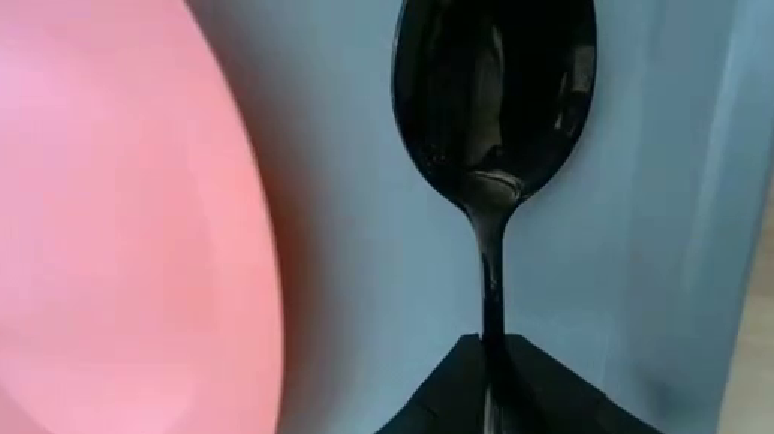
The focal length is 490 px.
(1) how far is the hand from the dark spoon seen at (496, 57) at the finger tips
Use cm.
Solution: 6.2 cm.
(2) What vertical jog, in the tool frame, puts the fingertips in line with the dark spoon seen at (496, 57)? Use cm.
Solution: Up 6.1 cm.
